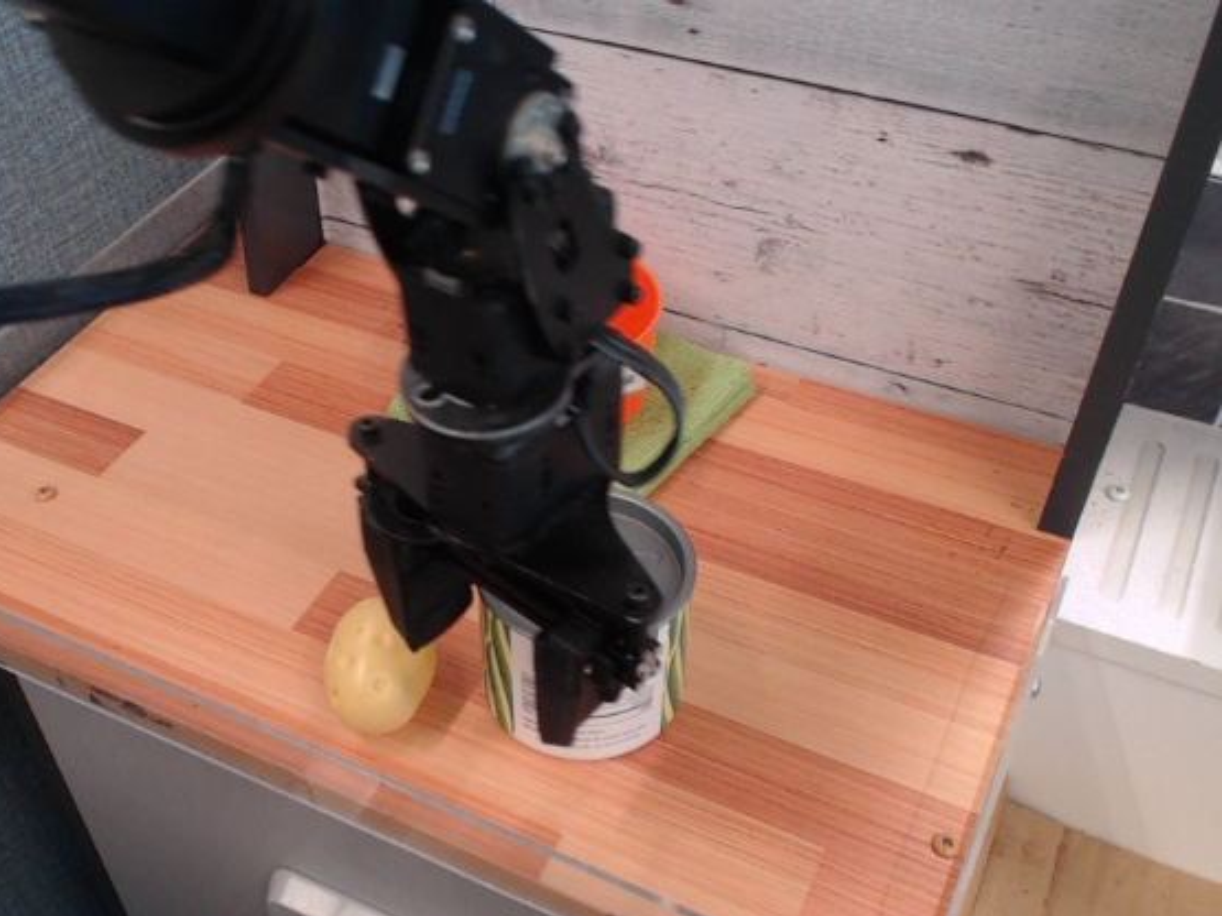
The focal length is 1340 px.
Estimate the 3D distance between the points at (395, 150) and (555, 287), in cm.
6.0
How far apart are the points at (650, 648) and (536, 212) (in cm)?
12.0
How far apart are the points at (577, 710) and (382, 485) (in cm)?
8.1
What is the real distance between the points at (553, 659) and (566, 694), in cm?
1.2
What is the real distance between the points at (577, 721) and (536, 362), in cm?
10.3
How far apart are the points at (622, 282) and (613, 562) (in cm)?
6.9
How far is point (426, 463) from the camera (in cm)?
32.7
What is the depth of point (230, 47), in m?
0.175
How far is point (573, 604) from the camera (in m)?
0.331
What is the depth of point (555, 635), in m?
0.330
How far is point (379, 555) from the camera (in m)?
0.368
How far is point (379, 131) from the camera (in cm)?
22.4
